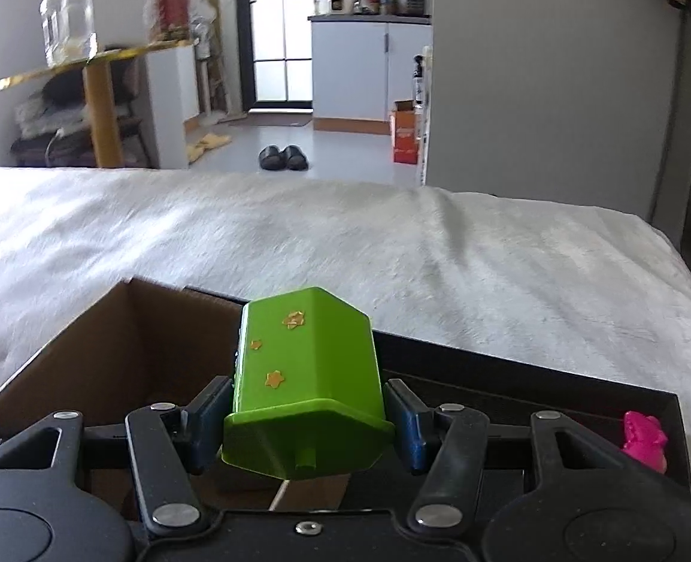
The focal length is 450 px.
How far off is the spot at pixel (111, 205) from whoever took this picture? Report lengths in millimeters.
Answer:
601 millimeters.
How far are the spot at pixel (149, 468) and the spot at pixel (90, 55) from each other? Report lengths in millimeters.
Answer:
943 millimeters.
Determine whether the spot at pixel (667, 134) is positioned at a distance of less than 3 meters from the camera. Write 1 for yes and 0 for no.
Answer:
1
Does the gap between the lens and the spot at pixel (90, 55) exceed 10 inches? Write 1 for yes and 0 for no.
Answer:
1
